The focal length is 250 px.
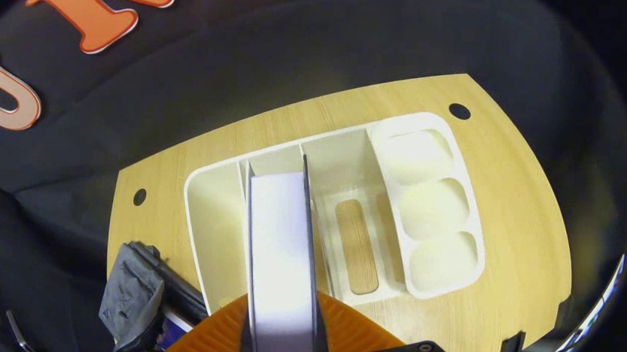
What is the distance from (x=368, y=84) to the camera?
52.5 cm

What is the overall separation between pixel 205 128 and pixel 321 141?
0.405 m

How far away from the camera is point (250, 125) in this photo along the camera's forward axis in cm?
55.7

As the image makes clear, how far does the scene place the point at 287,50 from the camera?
37.7 centimetres

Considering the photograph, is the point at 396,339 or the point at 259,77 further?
the point at 259,77

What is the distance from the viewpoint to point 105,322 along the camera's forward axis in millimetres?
303

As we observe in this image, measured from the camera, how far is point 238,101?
0.493 m

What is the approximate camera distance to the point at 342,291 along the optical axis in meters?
0.330

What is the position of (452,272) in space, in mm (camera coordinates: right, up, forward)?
(156, -111, 211)

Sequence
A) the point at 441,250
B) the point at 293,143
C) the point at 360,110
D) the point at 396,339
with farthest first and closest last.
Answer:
the point at 360,110, the point at 293,143, the point at 441,250, the point at 396,339

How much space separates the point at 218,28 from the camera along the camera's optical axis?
0.961ft

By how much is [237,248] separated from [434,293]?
316 millimetres

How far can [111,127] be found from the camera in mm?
415

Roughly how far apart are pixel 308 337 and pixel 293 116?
0.513 meters

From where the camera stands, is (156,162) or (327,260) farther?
(156,162)

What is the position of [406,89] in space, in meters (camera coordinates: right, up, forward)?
(0.226, 0.236, 0.516)

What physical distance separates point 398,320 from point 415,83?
0.556 m

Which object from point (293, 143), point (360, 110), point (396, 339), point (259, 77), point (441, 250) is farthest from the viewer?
point (360, 110)

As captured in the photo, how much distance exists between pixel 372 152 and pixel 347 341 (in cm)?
22.8

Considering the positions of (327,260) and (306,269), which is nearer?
(306,269)

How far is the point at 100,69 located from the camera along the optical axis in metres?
0.262

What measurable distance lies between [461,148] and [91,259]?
130.0 cm

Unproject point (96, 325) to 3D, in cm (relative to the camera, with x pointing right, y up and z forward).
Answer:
(-86.3, -68.4, 48.9)
